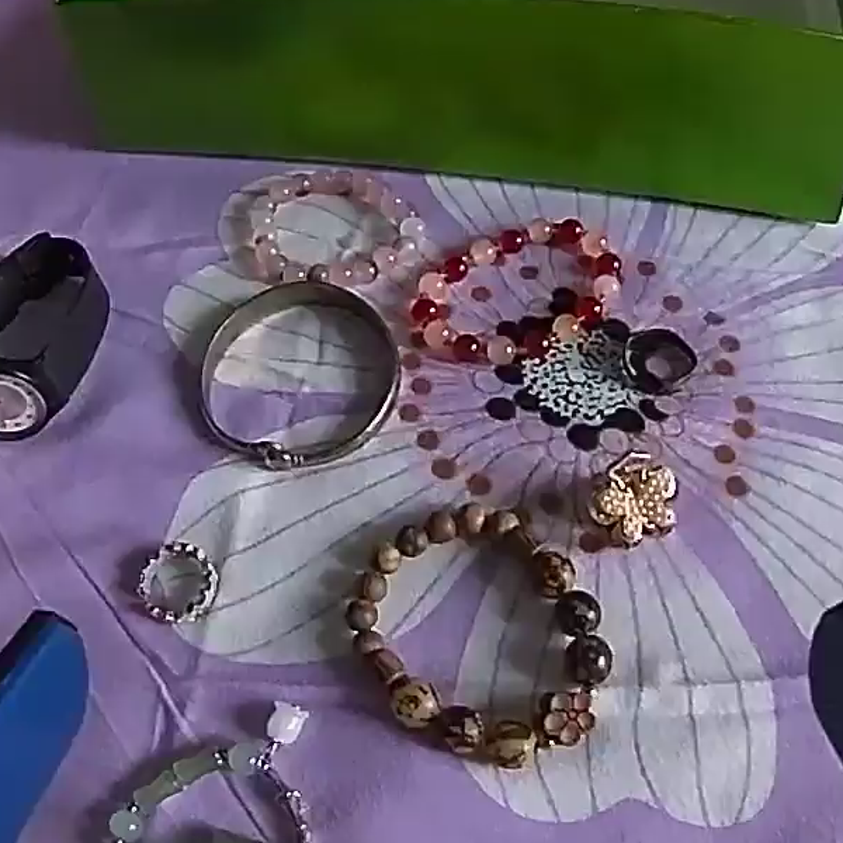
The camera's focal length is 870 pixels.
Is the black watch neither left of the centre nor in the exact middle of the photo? no
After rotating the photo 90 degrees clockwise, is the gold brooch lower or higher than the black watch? lower
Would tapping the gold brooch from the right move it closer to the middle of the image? yes
